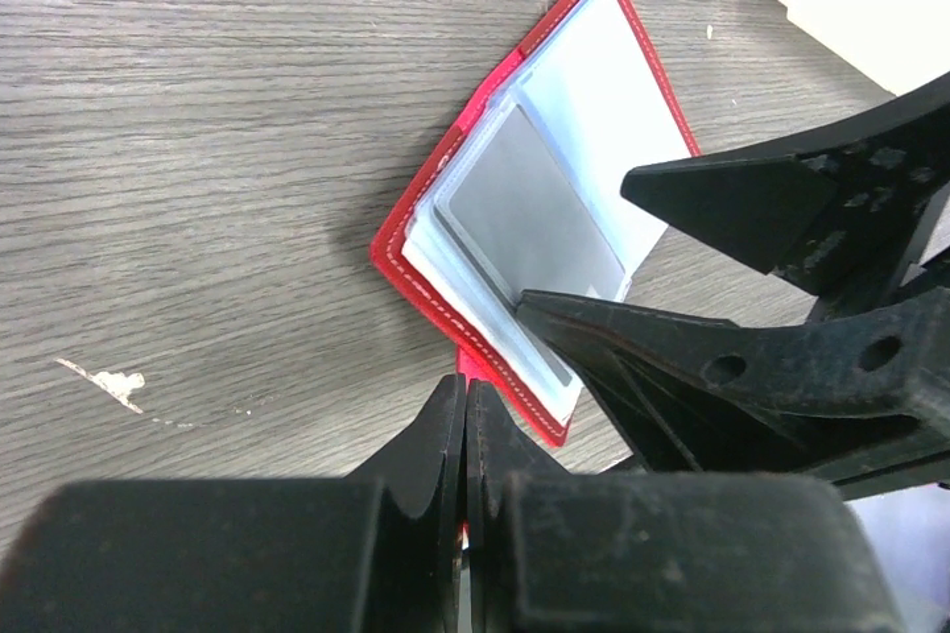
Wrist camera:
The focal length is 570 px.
The lateral offset of the grey card seen at (523, 198) from the gripper fingertips is 2.1 cm right.
With respect to the gripper tips, the lateral displacement of the holder seen at (436, 264) is 0.8 cm left.
The gripper's remaining advance to be level with the grey card seen at (523, 198) is 7.6 cm.
The camera is separated from the holder seen at (436, 264) by 17.0 cm.
